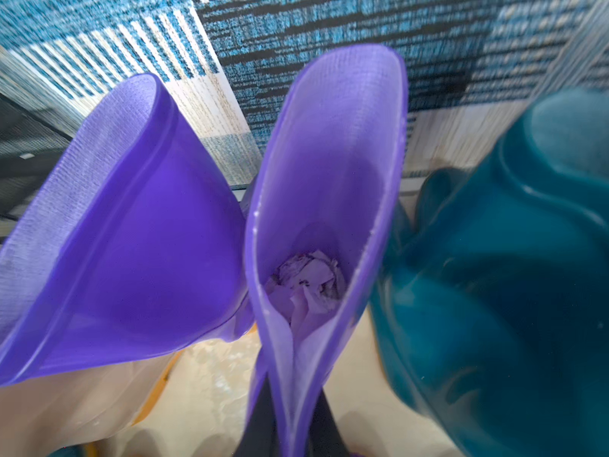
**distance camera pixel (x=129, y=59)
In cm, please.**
25.8 cm

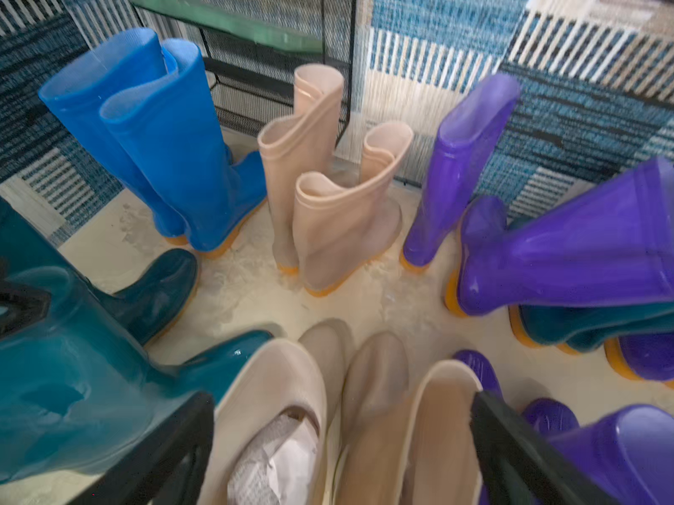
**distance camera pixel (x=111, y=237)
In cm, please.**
53.2 cm

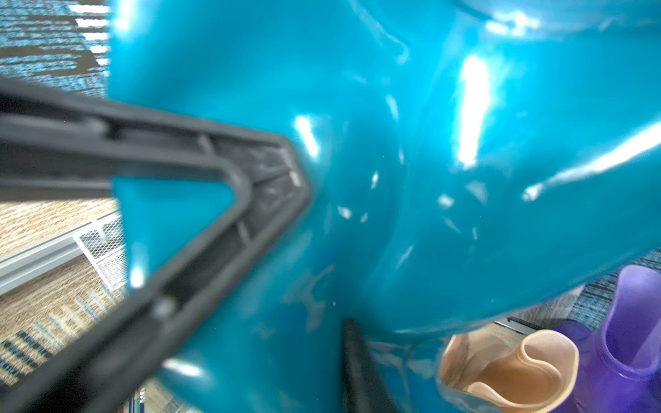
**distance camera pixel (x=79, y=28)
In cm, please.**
29.9 cm

